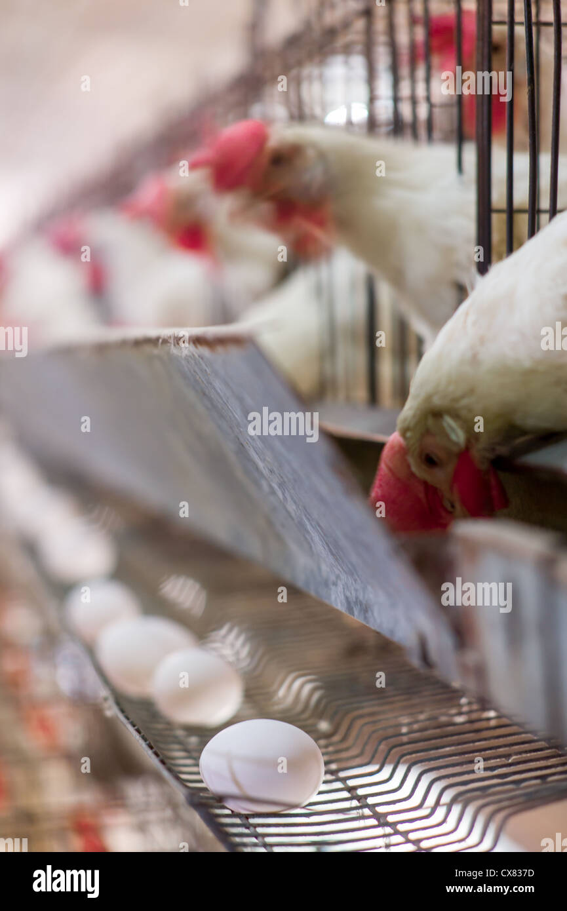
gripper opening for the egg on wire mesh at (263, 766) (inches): 1.6
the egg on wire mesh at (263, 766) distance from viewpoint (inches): 20.3
